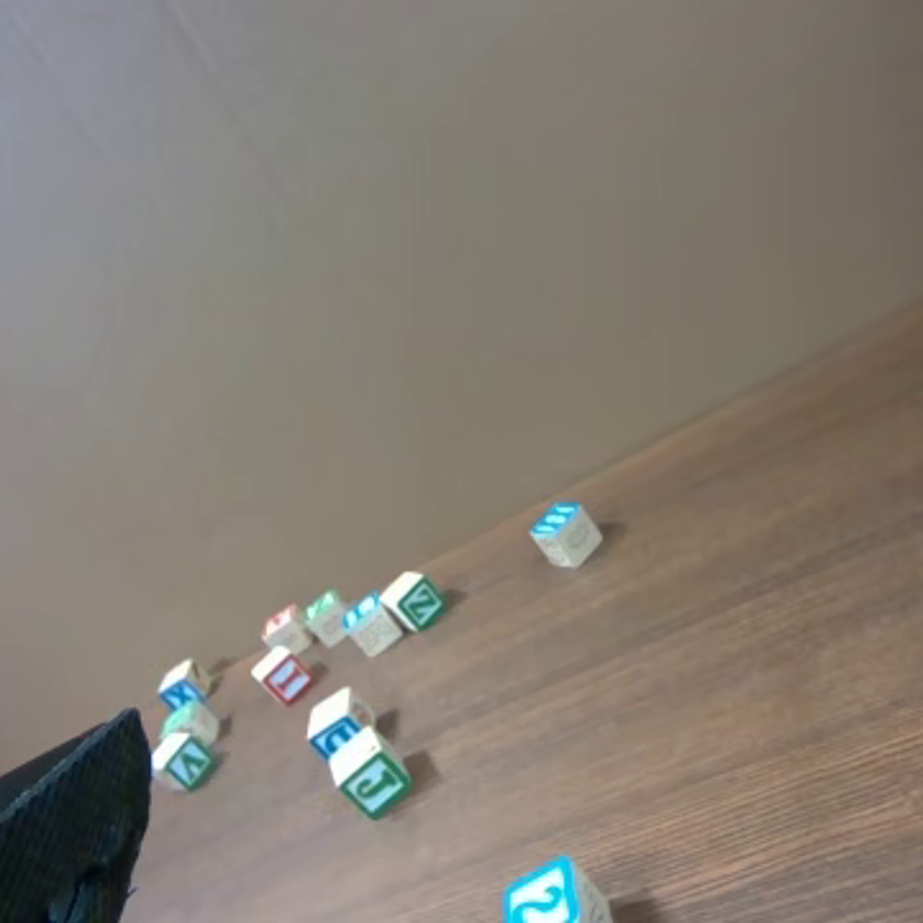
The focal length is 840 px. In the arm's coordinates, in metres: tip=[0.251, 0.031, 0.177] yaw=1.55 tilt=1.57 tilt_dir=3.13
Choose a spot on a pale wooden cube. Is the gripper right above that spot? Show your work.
Pale wooden cube: pixel (339, 716)
Where the gripper would land: below the image
Offset right in the image ≈ -0.254 m
Offset up in the image ≈ 0.311 m
Image right, in the arm's axes = (cos(yaw), sin(yaw)) = (cos(1.55), sin(1.55)) = (0.021, 1.000)
Image up, in the arm's axes = (-sin(yaw), cos(yaw)) = (-1.000, 0.021)
Move = offset right · image right + offset up · image up = -0.254 · (0.021, 1.000) + 0.311 · (-1.000, 0.021) = (-0.316, -0.247) m
New position = tip + move = (0.251, 0.031) + (-0.316, -0.247) = (-0.065, -0.216) m
Distance to move = √((-0.316)² + (-0.247)²) = 0.401 m
Lined up (within 0.02 m)? 0.401 ≥ 0.02, so no
